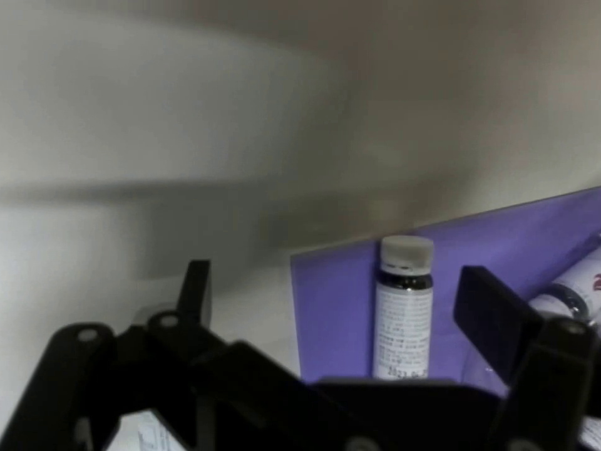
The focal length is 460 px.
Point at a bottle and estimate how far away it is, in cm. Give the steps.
Pixel: (404, 326)
Opposite edges: (375, 306), (432, 309)
Size in pixels = √((432 − 375)² + (309 − 306)²) = 57 px
True size ≈ 2.5 cm
Depth = focal length × true size ÷ size in pixels = 460 × 2.5 ÷ 57 = 20.2 cm
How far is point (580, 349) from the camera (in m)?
0.106
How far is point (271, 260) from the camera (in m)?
0.196
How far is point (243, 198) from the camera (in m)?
0.186
